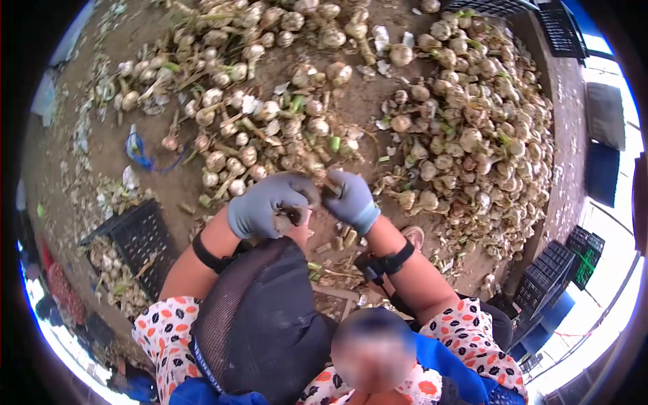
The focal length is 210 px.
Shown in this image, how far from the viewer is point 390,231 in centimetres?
35.2

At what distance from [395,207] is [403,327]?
0.41 meters

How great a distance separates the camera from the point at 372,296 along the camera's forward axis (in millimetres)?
717

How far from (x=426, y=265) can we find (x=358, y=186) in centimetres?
17.9

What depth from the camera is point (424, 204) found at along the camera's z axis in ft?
1.82

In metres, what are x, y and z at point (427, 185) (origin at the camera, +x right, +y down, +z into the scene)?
(0.282, -0.058, 0.579)

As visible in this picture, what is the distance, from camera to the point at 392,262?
0.34m

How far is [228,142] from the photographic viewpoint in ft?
1.52

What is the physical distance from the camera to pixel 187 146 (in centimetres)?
44.5

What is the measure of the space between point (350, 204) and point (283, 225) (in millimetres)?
116

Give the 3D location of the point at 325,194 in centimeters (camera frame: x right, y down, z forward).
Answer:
(-1.4, -1.7, 34.8)

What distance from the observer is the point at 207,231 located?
264mm

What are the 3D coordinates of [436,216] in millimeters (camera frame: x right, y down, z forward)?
(343, 39, 629)

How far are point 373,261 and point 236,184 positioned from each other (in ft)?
1.17

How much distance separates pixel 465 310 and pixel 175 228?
765 millimetres

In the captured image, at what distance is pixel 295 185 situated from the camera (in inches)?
10.83

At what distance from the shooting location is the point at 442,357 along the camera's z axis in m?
0.17
